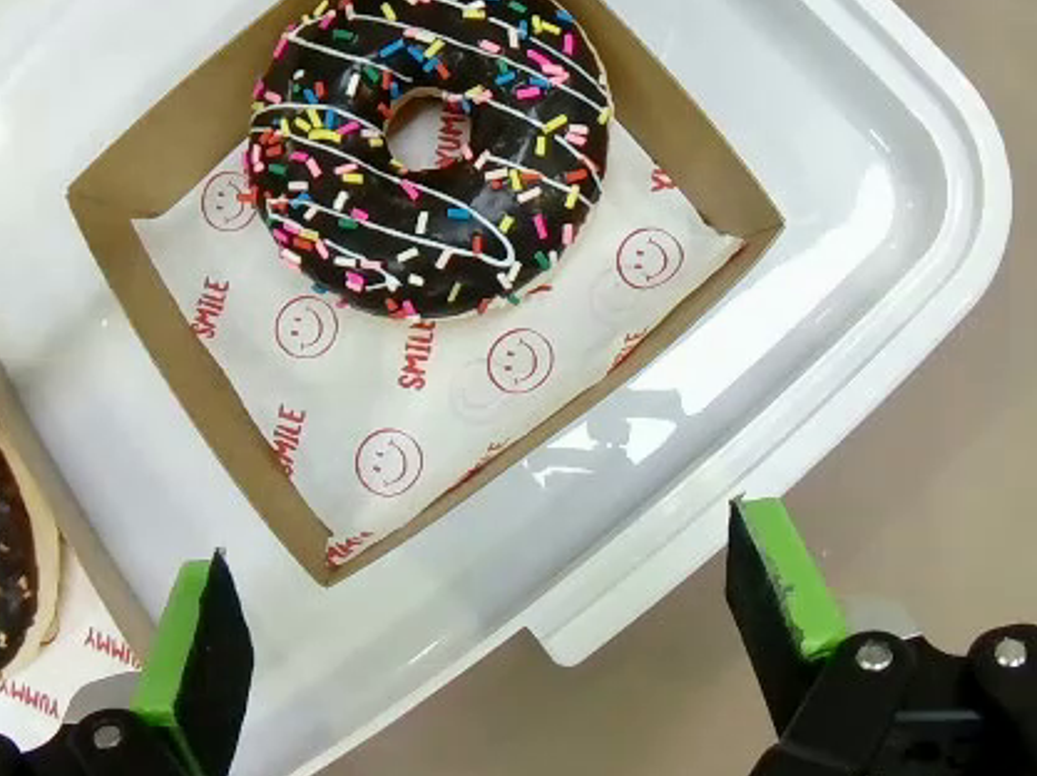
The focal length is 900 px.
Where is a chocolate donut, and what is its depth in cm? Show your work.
Location: (438, 242)
Opposite edges: (252, 122), (606, 159)
Apparent size = sqrt((606 - 252)^2 + (159 - 122)^2) = 356 px
Real size: about 8.8 cm
Distance from the camera = focal length * real size / apparent size = 900 * 8.8 / 356 = 22.2 cm
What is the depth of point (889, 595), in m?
0.22
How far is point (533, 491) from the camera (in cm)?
22.6
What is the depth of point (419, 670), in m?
0.22
